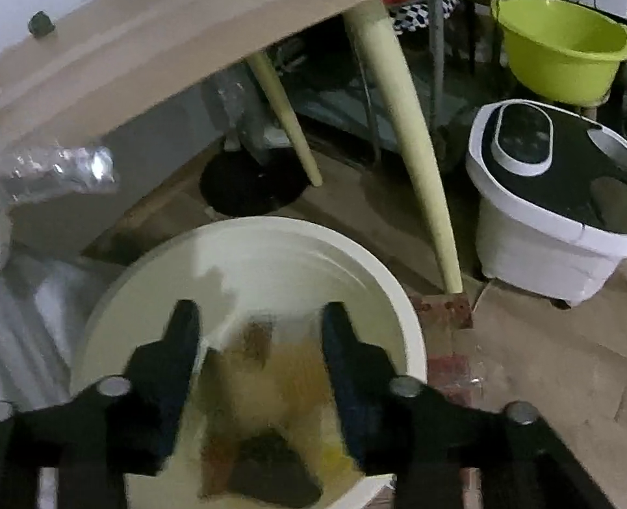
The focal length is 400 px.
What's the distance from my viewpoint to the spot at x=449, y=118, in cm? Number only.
112.5

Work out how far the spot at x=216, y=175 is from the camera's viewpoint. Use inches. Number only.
51.9

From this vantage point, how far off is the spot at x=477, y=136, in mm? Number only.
718

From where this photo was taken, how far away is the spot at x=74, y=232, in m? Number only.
1.182

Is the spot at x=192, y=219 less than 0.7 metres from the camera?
nope

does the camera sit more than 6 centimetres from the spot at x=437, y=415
yep

